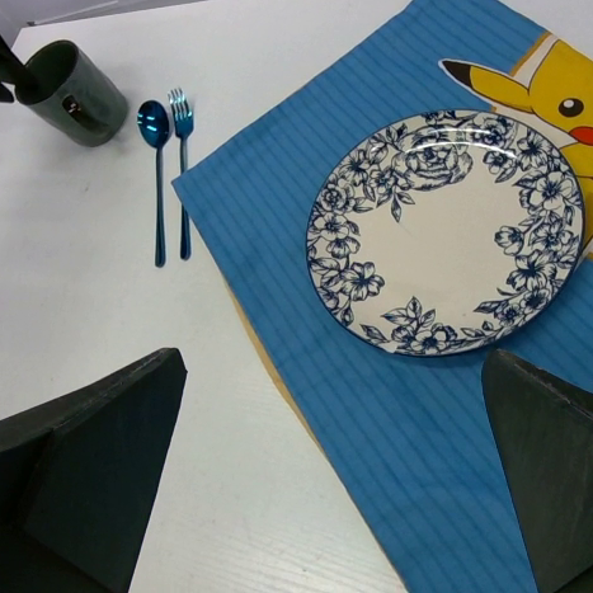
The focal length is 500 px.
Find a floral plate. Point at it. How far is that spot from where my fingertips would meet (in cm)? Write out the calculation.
Where the fingertips would meet: pixel (329, 357), depth: about 14.9 cm
Floral plate: pixel (445, 231), depth: about 40.2 cm
Forward = object depth - fingertip depth = 40.2 - 14.9 = 25.3 cm
Right of the fingertips: about 9.3 cm
Down from the fingertips: about -6.6 cm
Straight-line distance = sqrt(forward^2 + right^2 + down^2) = sqrt(25.3^2 + 9.3^2 + (-6.6)^2) = 27.8 cm
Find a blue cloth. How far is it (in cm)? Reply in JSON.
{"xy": [400, 423], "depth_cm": 36.2}
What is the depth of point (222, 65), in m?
0.583
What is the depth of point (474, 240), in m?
0.392
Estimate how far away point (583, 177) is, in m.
0.385
